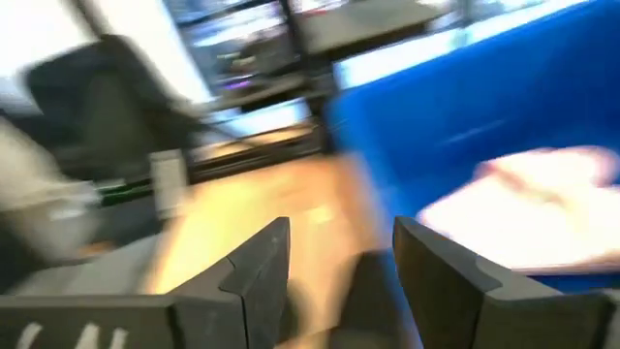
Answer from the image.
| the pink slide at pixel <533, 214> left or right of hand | Right. |
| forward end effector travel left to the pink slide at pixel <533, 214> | 10.4in. |
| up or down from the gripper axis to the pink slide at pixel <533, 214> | Down. |
